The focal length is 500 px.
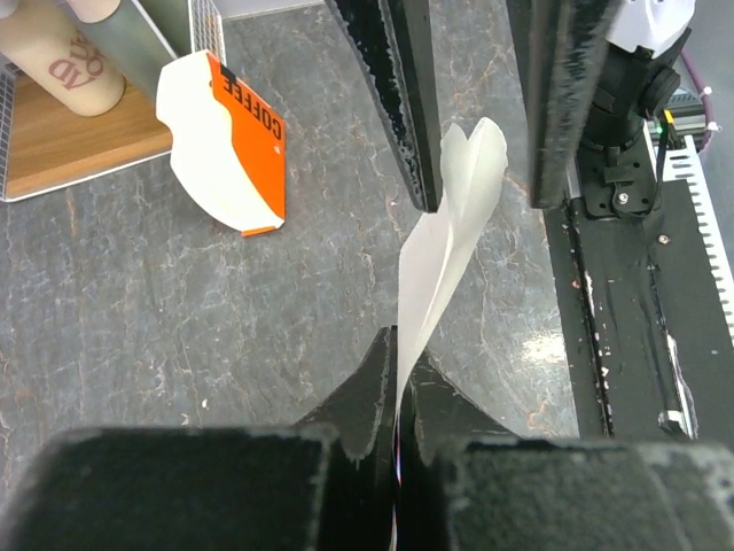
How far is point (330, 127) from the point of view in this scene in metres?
0.581

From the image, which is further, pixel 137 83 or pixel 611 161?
pixel 137 83

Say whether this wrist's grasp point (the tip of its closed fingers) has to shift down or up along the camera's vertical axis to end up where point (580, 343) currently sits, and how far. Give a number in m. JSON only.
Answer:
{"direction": "down", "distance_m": 0.044}

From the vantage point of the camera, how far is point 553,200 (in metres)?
0.096

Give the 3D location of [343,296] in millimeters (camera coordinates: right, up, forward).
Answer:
(-23, -22, 507)

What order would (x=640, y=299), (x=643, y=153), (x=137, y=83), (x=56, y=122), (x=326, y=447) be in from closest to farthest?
(x=326, y=447) → (x=640, y=299) → (x=643, y=153) → (x=137, y=83) → (x=56, y=122)

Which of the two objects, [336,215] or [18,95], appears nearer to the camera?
[336,215]

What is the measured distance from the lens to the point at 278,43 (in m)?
0.645

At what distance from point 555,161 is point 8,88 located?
841 mm

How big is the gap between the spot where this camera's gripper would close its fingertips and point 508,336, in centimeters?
33.3

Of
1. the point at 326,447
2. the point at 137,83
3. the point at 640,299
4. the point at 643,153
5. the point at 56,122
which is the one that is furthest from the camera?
the point at 56,122

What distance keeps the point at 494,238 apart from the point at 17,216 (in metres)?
0.581

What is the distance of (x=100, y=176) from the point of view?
63.5 cm

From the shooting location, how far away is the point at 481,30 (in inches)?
22.84

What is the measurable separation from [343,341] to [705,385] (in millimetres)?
327

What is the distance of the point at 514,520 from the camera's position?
2.9 centimetres

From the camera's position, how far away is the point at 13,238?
0.633 meters

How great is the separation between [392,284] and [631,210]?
24.2 cm

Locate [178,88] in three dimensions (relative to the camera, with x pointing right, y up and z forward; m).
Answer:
(-0.179, 0.178, 0.487)

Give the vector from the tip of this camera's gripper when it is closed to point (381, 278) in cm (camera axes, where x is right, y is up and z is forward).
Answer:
(0.5, 1.6, 35.5)

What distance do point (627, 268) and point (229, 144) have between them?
0.394m

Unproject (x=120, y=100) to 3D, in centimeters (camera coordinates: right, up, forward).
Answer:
(-31.2, 22.3, 65.4)

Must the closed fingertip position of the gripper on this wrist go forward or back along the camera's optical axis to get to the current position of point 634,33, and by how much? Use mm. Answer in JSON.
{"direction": "forward", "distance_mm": 197}

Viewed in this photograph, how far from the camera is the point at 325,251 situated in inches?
20.80

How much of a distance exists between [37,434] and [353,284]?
14.28 inches

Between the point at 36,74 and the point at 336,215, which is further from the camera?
the point at 36,74

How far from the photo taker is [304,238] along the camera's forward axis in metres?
0.540
